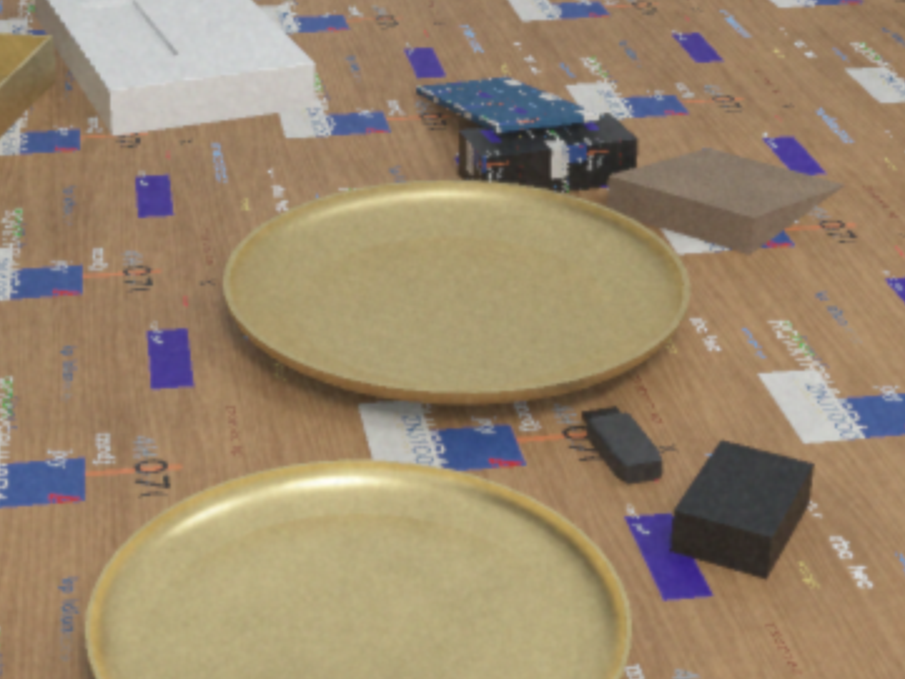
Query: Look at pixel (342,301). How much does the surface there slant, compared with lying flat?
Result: 0 deg
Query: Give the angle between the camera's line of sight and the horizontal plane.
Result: 29 deg
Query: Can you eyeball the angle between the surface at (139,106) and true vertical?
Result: 0 deg
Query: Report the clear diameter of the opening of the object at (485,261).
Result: 18.7cm
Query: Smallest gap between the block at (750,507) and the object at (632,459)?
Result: 1.7cm
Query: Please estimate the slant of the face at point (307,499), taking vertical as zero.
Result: 65 deg
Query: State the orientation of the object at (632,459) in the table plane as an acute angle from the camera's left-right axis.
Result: 71 deg
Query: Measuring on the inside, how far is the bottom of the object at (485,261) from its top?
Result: 1.5cm
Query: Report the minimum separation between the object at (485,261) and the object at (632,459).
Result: 0.9cm
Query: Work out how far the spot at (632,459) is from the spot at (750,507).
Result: 5.3cm
